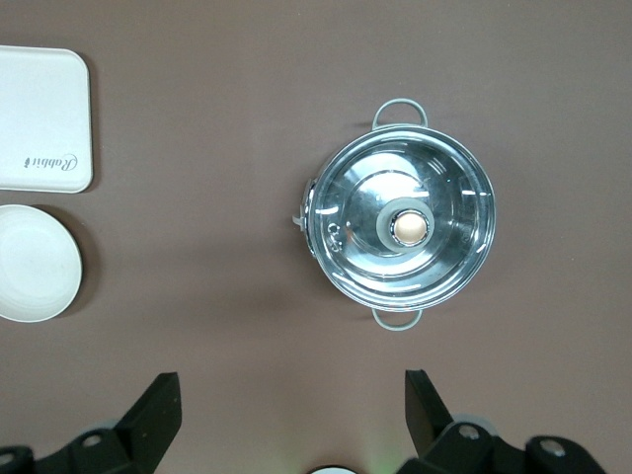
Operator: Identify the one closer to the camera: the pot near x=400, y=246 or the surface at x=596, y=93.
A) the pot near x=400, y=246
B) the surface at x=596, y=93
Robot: A)
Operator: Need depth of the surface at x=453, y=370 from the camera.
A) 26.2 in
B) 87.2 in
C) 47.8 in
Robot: A)
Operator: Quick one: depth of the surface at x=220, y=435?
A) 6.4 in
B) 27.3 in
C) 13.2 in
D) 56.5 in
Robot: B)
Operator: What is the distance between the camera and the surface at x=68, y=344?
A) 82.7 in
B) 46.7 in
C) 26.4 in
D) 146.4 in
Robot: C)
